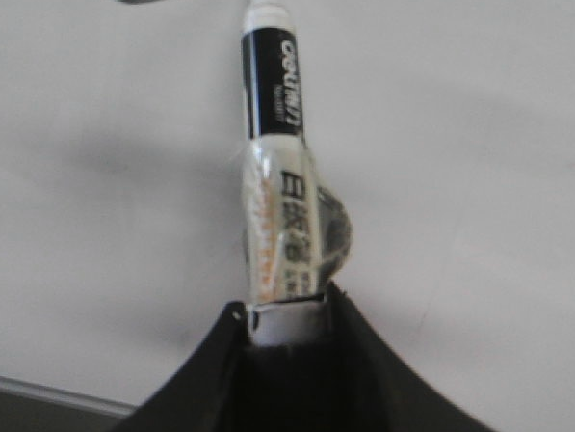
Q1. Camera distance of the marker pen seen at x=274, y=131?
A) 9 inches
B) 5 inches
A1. B

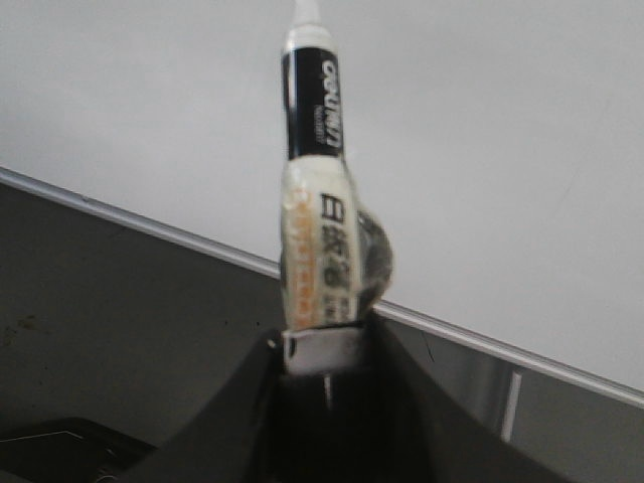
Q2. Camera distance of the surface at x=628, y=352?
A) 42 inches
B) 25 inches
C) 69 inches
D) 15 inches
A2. D

